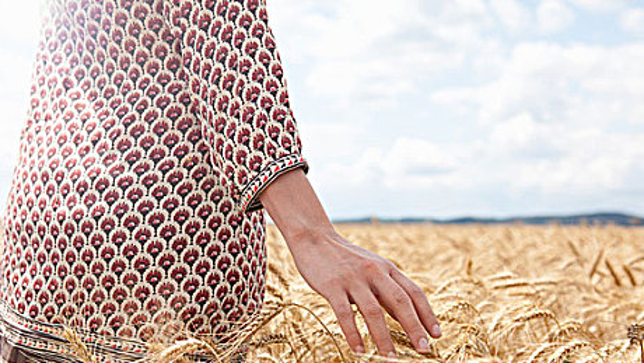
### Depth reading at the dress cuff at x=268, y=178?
786 mm

